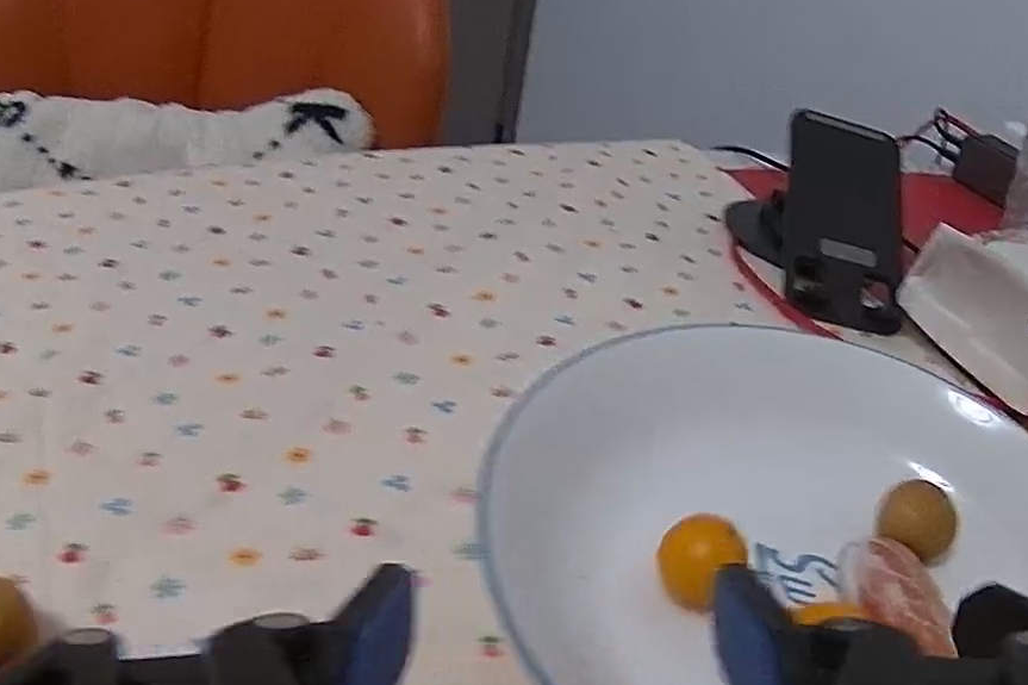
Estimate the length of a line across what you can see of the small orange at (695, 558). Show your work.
Actual size ≈ 2.6 cm
Edge pixels: (667, 593), (726, 521)
Size in pixels = √((726 − 667)² + (593 − 521)²) = 93 px
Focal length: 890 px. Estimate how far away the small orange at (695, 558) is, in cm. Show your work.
Depth = focal length × actual size ÷ size in pixels = 890 × 2.6 ÷ 93 = 24.9 cm
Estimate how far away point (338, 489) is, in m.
0.267
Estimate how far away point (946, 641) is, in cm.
21.9
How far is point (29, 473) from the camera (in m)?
0.244
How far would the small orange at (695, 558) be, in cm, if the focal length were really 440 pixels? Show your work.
Depth = focal length × actual size ÷ size in pixels = 440 × 2.6 ÷ 93 = 12.3 cm
